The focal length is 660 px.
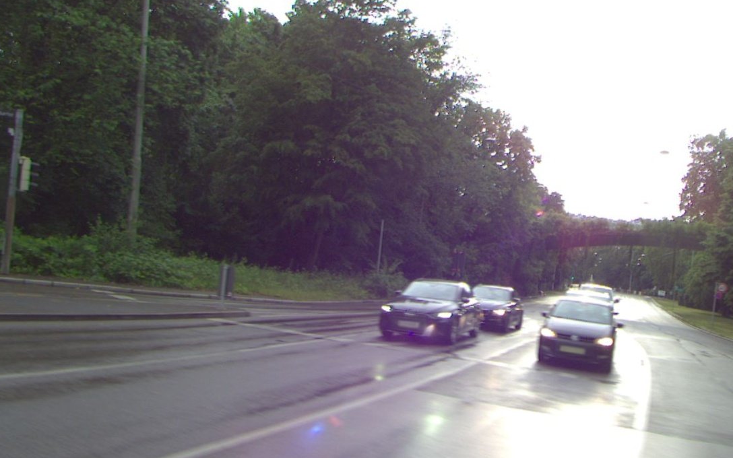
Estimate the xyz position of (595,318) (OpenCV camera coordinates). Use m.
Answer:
(5.38, 2.00, 14.95)

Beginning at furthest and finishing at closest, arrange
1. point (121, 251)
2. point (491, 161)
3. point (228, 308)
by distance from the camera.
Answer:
1. point (491, 161)
2. point (121, 251)
3. point (228, 308)

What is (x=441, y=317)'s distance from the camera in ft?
48.7

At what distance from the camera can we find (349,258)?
148 ft

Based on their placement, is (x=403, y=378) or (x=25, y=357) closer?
(x=25, y=357)

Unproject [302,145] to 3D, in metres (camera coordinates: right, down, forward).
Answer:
(-3.36, -4.40, 38.36)

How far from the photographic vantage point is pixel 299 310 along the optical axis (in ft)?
74.2

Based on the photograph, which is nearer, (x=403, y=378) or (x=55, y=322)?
(x=403, y=378)

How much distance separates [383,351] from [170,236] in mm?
22583

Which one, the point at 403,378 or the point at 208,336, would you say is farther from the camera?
the point at 208,336

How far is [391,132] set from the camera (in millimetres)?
35839

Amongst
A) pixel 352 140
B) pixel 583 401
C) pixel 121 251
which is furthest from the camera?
pixel 352 140

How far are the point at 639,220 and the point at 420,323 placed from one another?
184 ft

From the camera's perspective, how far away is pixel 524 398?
9291 millimetres

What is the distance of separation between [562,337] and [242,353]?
639cm

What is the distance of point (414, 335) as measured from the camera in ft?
48.3

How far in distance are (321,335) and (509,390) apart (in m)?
6.01

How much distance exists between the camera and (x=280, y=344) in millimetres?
12560

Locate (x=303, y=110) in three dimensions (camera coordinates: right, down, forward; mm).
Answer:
(-3534, -6654, 40846)

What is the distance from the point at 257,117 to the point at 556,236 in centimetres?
3695

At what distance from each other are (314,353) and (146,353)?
2.84 meters

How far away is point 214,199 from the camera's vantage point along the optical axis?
44.4 metres

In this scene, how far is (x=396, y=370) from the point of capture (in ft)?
35.3
